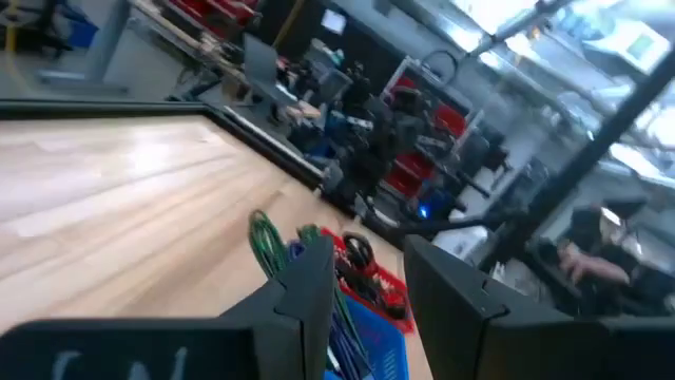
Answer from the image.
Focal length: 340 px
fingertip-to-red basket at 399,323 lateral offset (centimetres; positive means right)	5
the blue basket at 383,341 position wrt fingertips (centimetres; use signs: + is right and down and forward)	(3, 22, 19)
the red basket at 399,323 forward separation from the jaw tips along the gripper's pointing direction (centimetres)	20
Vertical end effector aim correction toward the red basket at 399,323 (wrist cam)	down
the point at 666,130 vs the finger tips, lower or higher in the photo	higher
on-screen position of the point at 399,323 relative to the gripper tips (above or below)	below
